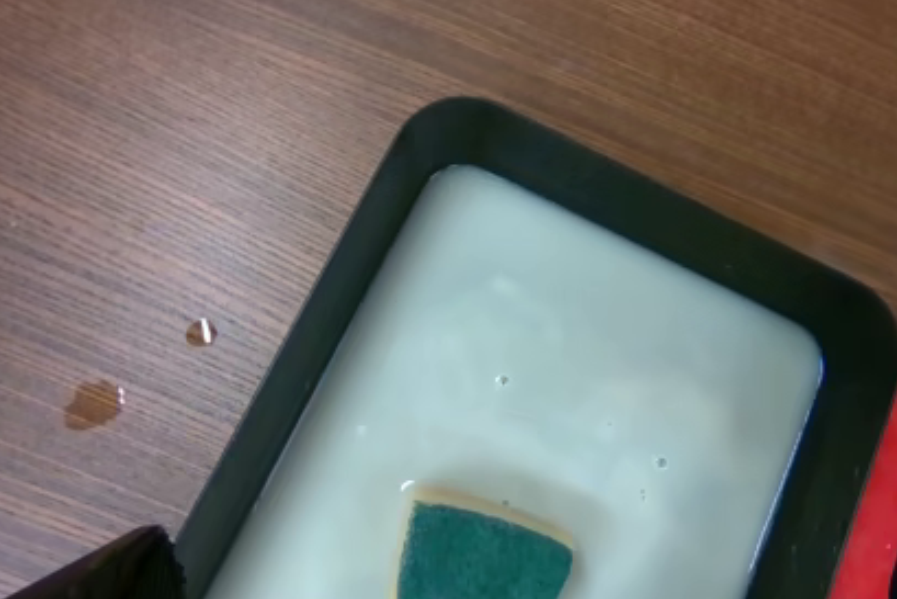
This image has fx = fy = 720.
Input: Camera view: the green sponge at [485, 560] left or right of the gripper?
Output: left
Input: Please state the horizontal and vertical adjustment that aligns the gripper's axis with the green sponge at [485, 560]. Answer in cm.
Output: 2 cm left / 11 cm down
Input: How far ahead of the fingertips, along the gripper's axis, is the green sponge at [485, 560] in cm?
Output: approximately 11 cm
